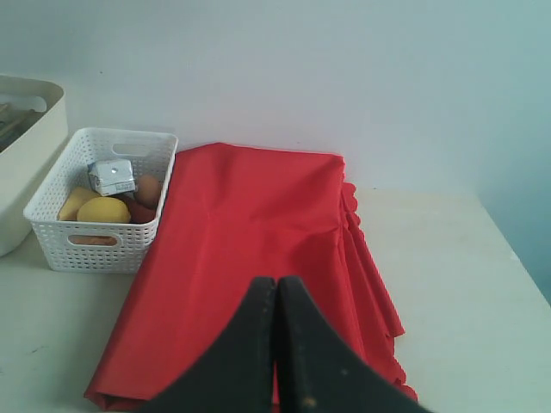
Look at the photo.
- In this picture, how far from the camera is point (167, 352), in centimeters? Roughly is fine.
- 44 cm.
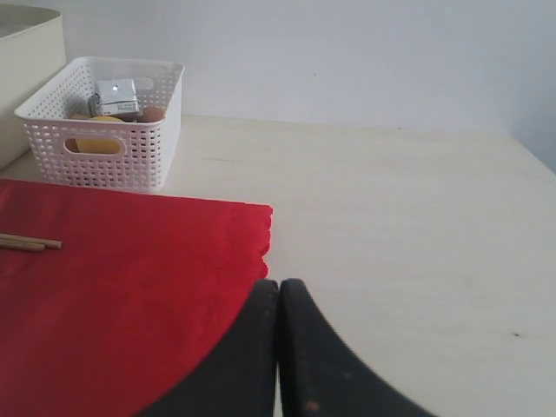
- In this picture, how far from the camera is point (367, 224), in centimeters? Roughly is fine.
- 47 cm.
